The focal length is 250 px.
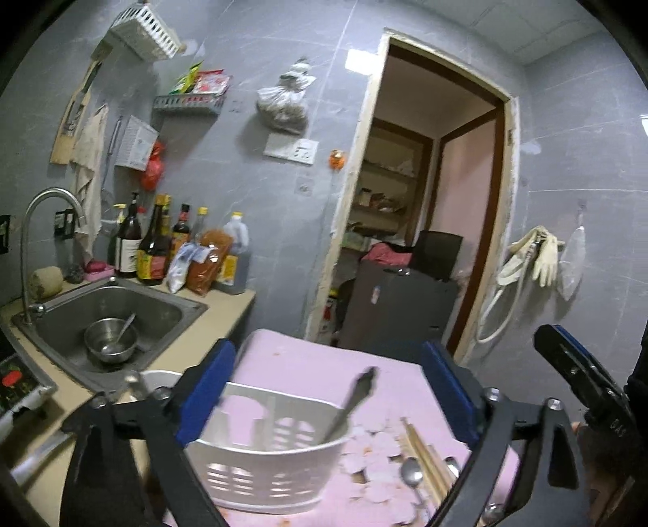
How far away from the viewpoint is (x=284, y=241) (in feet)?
2.708

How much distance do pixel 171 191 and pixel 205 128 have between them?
26.3cm

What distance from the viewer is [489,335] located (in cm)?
93.8

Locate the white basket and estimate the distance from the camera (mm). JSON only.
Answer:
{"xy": [267, 458], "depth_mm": 134}

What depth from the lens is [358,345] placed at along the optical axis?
1466mm

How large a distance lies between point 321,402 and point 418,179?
2.212 meters

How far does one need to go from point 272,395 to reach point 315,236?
67.3 centimetres

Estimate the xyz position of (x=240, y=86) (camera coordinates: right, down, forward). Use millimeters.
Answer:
(-316, -691, 691)

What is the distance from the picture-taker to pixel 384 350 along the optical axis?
4.455ft

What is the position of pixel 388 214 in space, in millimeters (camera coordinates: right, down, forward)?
(559, -529, 2131)

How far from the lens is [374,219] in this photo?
213.2 cm

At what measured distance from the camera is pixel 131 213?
57.6 cm

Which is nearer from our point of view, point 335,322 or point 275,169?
point 275,169

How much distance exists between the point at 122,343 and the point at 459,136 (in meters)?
2.313

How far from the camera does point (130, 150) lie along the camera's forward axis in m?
0.511

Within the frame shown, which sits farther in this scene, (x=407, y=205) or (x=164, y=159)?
(x=407, y=205)

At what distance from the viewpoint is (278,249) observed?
82.8 cm

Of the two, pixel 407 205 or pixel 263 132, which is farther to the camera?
pixel 407 205
